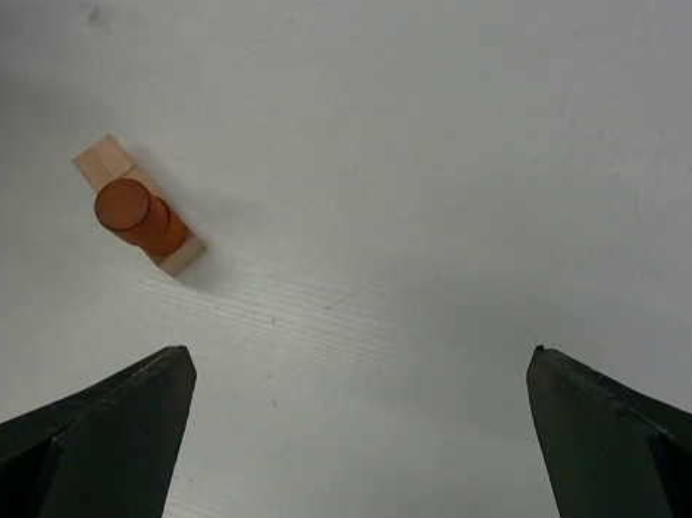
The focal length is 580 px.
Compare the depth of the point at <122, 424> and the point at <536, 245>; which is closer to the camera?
The point at <122, 424>

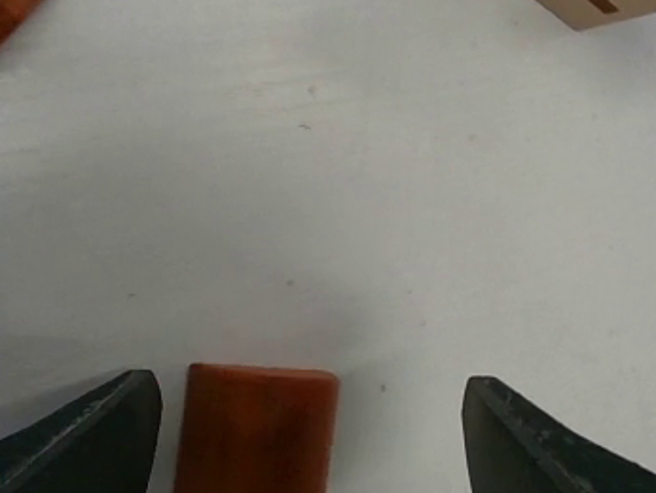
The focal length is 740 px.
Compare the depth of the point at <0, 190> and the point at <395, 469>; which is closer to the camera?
The point at <0, 190>

